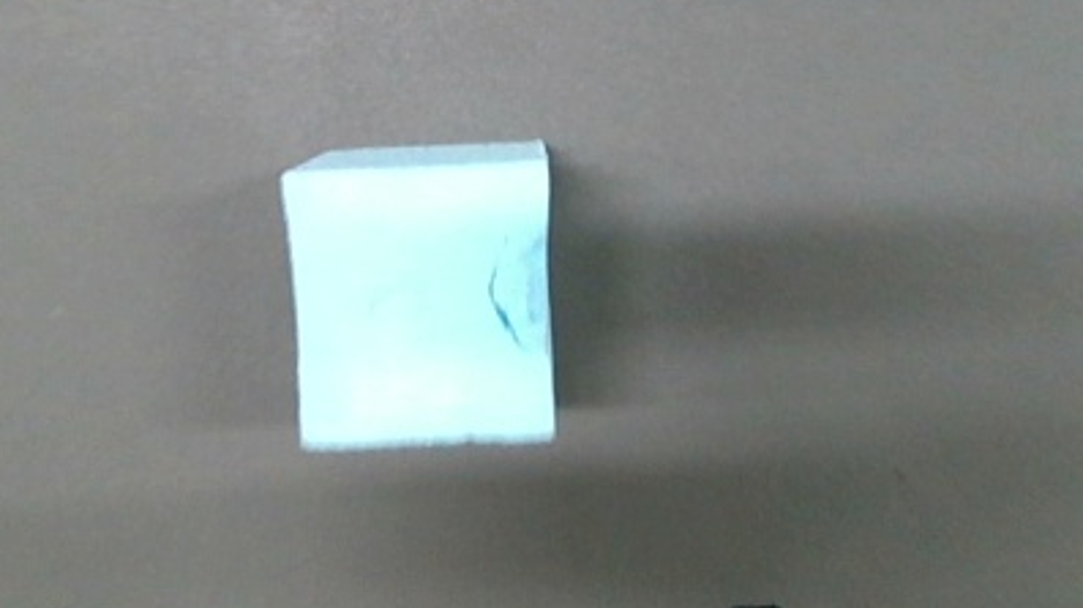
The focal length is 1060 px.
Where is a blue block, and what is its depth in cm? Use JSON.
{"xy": [424, 295], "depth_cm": 23.0}
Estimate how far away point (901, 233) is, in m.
0.277
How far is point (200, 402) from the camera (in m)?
0.292
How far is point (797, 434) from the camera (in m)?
0.287
